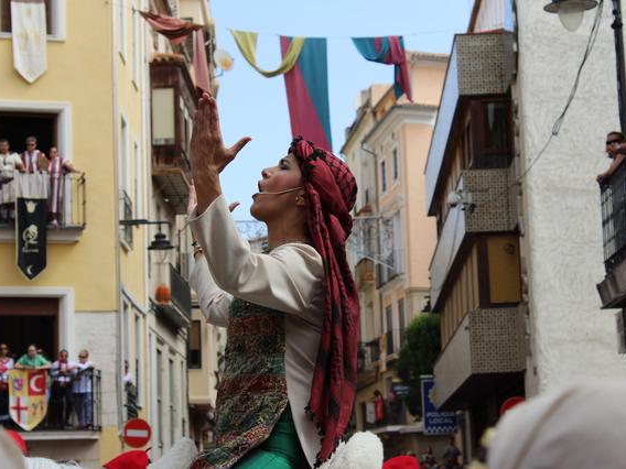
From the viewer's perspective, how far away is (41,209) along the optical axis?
3127 centimetres

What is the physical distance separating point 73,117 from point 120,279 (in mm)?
3345

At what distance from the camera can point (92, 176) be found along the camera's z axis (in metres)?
32.7

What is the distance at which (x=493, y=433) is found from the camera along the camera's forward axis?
1841 millimetres

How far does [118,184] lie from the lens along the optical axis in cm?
3326

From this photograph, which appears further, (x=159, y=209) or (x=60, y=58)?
(x=159, y=209)

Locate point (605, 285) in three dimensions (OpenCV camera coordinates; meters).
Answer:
(3.84, 0.67, 21.83)

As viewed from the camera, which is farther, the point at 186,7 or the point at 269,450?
the point at 186,7

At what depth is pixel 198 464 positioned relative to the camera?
4.68 m

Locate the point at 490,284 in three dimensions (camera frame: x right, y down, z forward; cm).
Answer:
(365, 103, 3414)

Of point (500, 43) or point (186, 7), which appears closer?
point (500, 43)

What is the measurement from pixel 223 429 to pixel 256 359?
24 cm

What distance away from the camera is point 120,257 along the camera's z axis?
33.4 m

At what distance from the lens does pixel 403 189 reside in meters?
76.4

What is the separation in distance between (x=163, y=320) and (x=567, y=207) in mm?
13233

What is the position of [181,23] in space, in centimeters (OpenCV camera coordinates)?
(-248, -398, 3135)

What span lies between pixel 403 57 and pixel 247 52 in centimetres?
301

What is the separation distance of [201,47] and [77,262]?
499cm

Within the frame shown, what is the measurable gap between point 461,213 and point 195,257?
98.6 ft

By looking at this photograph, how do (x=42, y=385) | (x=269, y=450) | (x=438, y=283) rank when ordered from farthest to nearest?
(x=438, y=283), (x=42, y=385), (x=269, y=450)

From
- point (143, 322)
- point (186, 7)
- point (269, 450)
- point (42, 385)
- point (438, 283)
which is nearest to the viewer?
point (269, 450)

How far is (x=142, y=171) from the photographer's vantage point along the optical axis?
3854 cm

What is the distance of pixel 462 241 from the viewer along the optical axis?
3555 centimetres
